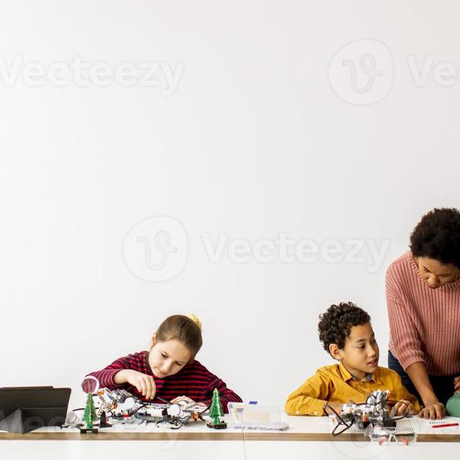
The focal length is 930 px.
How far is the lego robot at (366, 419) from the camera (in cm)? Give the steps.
Edge pixels: (326, 414), (407, 416)
Actual size ≈ 25.7 cm
Size in pixels = √((407 − 326)² + (416 − 414)²) = 81 px
Distance = focal length × actual size / size in pixels = 930 × 25.7 / 81 = 295.1 cm
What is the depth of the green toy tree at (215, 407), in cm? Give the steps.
Edge pixels: (215, 389), (215, 429)
Actual size ≈ 12.9 cm
Size in pixels = 429 − 389 = 40 px
Distance = focal length × actual size / size in pixels = 930 × 12.9 / 40 = 299.9 cm
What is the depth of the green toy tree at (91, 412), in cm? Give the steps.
Edge pixels: (93, 393), (88, 433)
Actual size ≈ 12.3 cm
Size in pixels = √((93 − 88)² + (433 − 393)²) = 40 px
Distance = focal length × actual size / size in pixels = 930 × 12.3 / 40 = 286.0 cm
